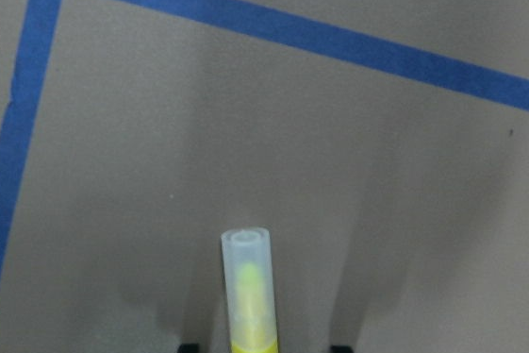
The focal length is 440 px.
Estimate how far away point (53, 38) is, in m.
0.139
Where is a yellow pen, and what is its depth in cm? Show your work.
Pixel: (247, 302)
Opposite edges: (226, 296), (273, 292)
Apparent span = sqrt((273 - 226)^2 + (296 - 292)^2) = 47 px
Real span ≈ 1.6 cm
Depth = focal length * real span / apparent span = 440 * 1.6 / 47 = 15.0 cm
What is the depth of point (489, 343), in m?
0.161
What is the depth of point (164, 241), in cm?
14.9
